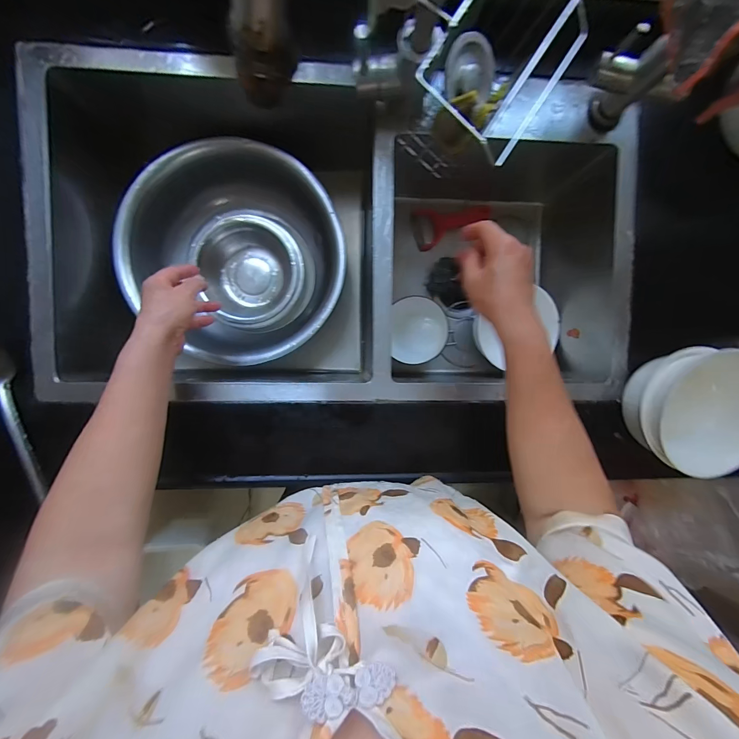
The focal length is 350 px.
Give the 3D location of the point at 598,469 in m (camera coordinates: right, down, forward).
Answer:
(0.223, 0.098, 0.338)

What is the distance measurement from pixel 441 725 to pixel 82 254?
24.77 inches

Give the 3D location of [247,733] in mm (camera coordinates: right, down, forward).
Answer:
(-67, 198, 189)

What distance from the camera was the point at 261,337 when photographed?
1.994 ft

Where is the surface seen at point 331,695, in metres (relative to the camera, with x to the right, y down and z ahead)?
(-0.021, 0.178, 0.190)

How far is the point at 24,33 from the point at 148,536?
69.4 cm

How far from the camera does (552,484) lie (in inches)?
13.27

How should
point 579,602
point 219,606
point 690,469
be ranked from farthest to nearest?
point 690,469, point 219,606, point 579,602

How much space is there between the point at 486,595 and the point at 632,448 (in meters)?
0.361

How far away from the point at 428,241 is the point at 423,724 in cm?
61.5

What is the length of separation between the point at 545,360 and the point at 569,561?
0.173 metres

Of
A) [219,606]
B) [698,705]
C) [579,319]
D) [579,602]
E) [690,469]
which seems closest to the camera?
[698,705]

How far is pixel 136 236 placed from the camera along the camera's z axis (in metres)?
0.526

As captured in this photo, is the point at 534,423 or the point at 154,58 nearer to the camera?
the point at 534,423

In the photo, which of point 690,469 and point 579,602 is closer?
point 579,602

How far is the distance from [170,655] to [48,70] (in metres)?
0.615

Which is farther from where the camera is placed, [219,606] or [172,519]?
[172,519]

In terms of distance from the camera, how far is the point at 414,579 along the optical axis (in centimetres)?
25.3

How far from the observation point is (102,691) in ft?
0.638

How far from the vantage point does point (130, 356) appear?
353 millimetres

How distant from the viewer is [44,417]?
0.433m

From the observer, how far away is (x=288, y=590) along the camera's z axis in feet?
0.865

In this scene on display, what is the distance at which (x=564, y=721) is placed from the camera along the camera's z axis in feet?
0.538
